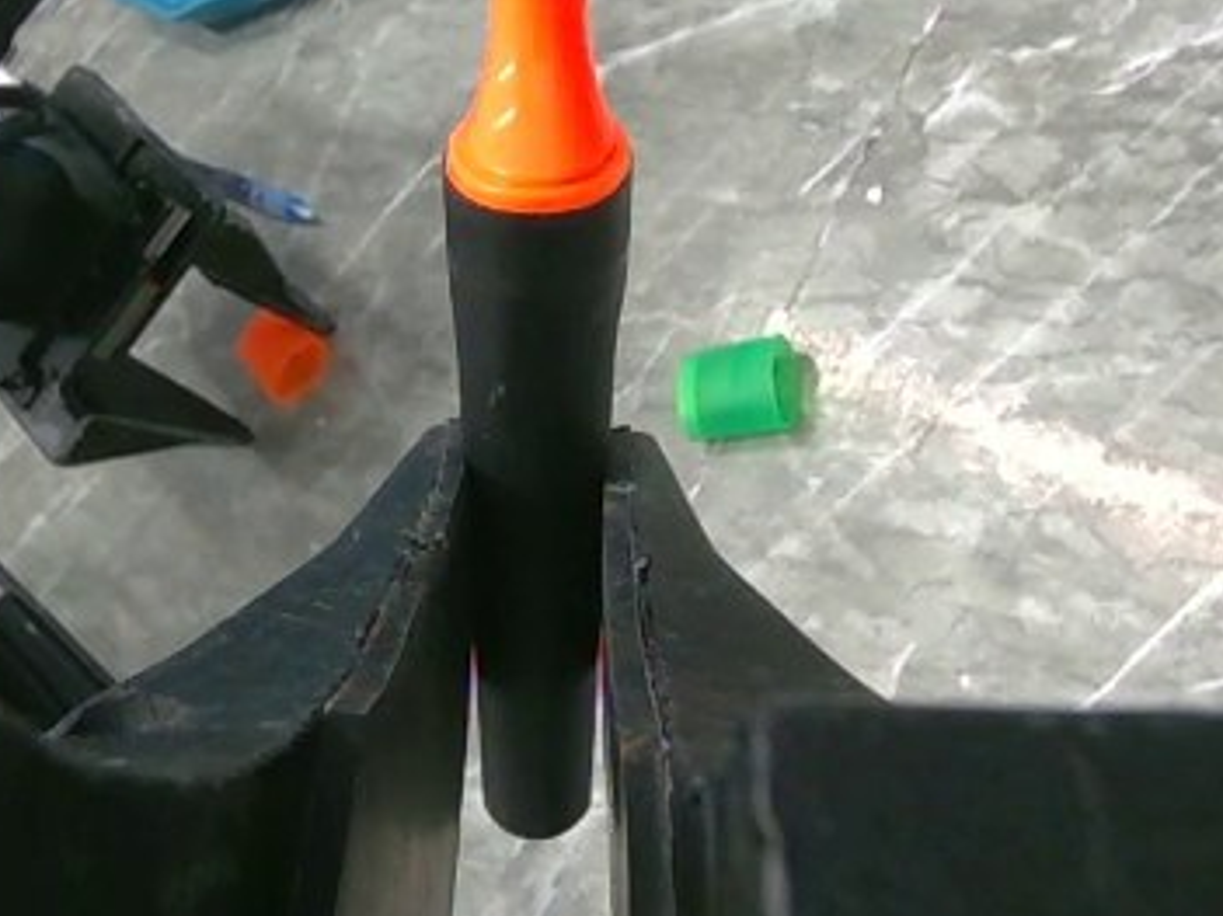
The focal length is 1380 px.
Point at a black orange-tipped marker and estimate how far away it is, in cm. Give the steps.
Location: (541, 148)
Opposite edges: (458, 339), (614, 339)
Apparent size = 614 - 458 = 156 px
True size ≈ 1.4 cm
Distance from the camera = focal length * true size / apparent size = 1380 * 1.4 / 156 = 12.4 cm
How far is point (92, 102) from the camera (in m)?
0.46
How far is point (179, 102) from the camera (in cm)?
60.0
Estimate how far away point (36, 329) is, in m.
0.42
